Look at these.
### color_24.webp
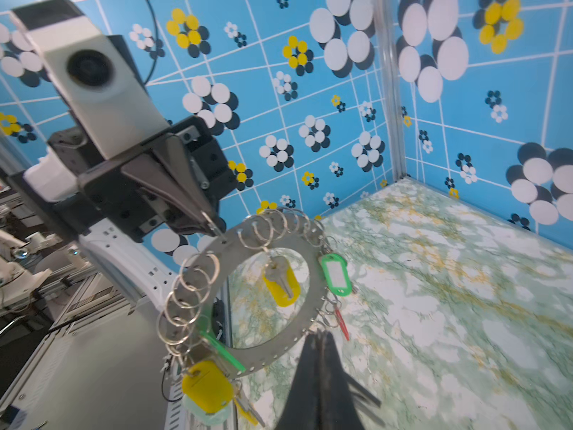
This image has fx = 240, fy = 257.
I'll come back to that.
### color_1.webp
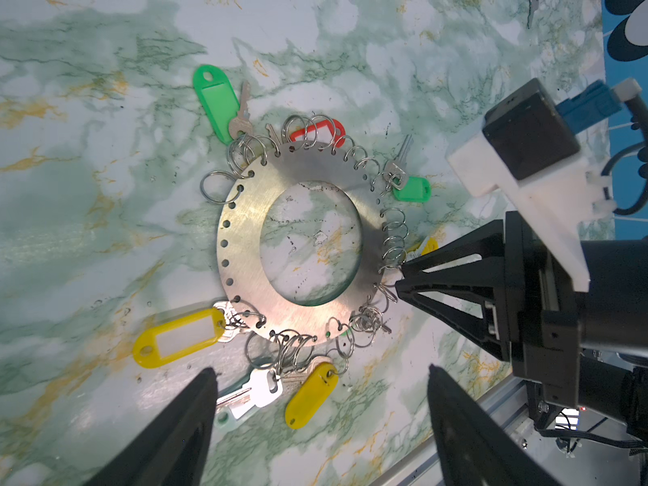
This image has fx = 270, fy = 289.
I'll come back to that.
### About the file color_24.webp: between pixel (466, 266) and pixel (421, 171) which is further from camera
That would be pixel (421, 171).

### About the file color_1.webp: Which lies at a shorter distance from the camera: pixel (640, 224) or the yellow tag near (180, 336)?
The yellow tag near (180, 336) is in front.

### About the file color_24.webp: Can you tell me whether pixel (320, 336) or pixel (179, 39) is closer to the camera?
It looks like pixel (320, 336) is nearer.

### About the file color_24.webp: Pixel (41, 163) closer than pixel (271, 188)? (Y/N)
Y

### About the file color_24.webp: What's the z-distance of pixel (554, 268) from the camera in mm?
Depth: 407 mm.

